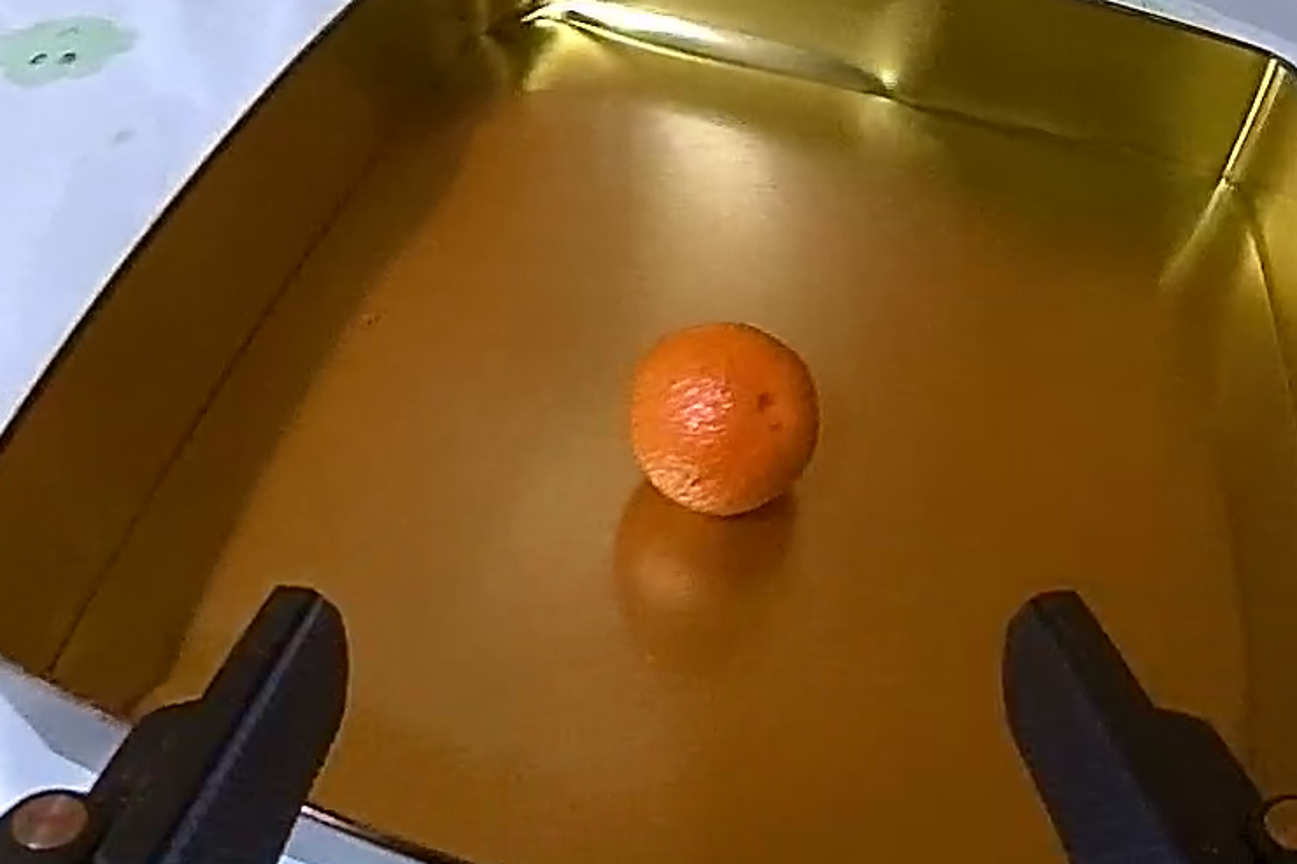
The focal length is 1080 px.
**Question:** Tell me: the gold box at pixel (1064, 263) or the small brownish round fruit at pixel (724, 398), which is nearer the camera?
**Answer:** It's the small brownish round fruit.

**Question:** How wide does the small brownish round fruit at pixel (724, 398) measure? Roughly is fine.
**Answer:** Approximately 4 centimetres.

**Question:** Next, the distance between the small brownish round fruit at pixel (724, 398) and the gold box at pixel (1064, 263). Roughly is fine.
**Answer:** Somewhere around 14 centimetres.

